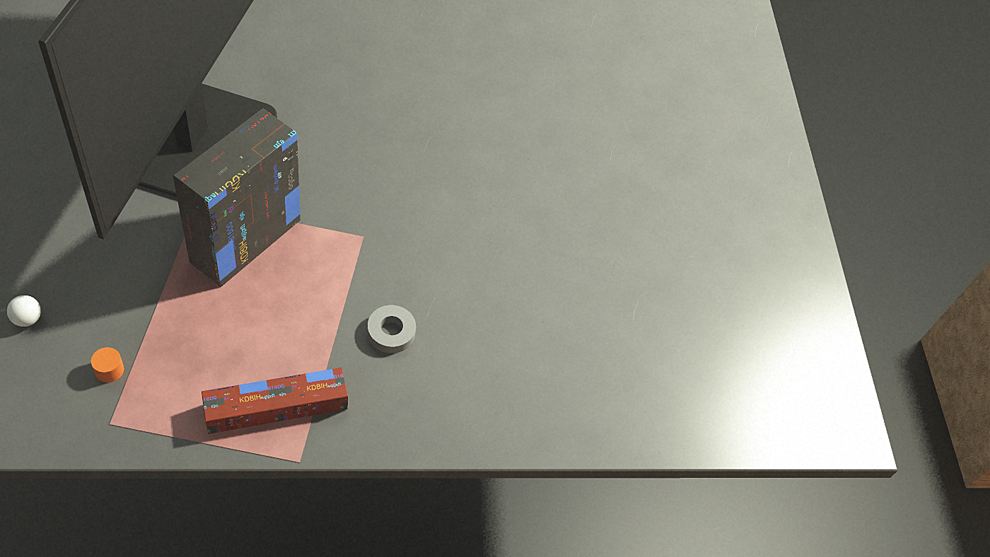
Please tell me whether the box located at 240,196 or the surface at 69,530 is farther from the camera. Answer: the surface at 69,530
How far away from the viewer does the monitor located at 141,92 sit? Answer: 1.4 meters
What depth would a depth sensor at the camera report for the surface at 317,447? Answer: 1.5 meters
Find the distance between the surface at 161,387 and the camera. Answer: 1.5 meters
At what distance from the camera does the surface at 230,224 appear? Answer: 1.5 meters
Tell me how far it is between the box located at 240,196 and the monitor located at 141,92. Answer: 0.2 meters
